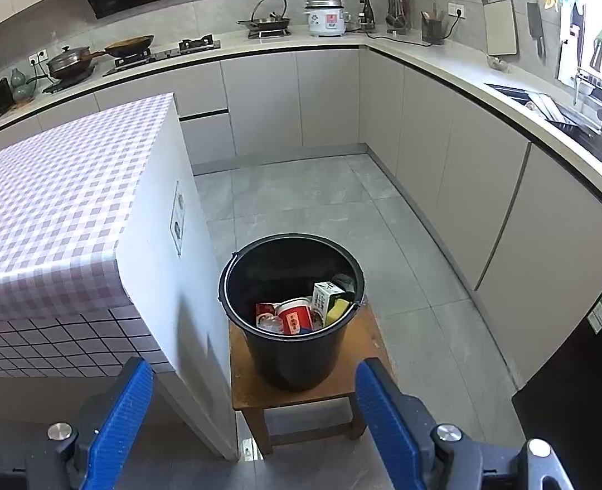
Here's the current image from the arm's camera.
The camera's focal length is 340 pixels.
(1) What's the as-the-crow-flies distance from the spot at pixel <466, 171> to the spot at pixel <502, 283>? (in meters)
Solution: 0.44 metres.
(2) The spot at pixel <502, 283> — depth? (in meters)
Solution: 1.09 metres.
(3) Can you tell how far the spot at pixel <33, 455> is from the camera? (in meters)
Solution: 0.05 metres.
